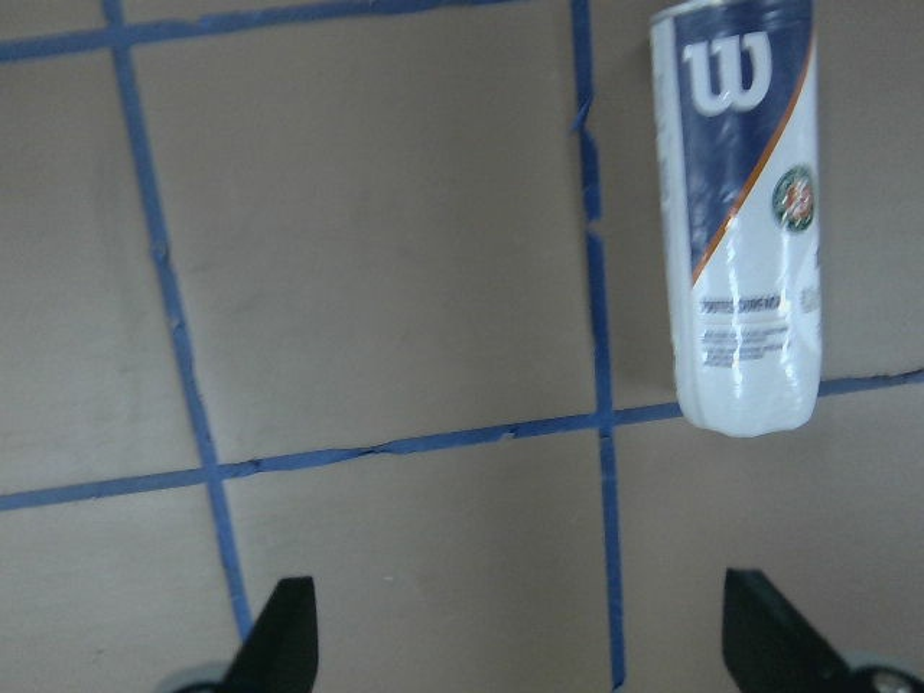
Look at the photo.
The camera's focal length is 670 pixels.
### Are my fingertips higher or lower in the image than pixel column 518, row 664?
higher

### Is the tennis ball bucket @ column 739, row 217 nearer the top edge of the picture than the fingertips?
yes

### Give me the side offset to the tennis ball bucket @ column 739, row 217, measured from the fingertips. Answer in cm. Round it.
right by 12

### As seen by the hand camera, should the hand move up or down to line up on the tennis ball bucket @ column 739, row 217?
up

